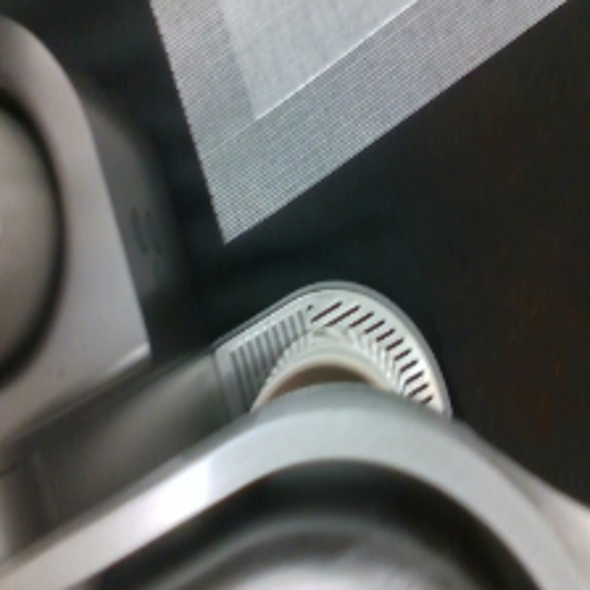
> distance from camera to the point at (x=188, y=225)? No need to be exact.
It's about 427 mm away.
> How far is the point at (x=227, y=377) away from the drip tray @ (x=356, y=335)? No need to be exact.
Somewhere around 83 mm.
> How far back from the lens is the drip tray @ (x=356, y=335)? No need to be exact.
Roughly 395 mm.
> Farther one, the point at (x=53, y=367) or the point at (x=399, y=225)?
The point at (x=399, y=225) is further.
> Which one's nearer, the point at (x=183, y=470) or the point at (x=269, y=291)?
The point at (x=183, y=470), by the look of it.
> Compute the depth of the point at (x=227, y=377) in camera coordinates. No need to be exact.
405 mm from the camera.
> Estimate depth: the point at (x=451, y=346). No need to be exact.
Depth: 419 mm.
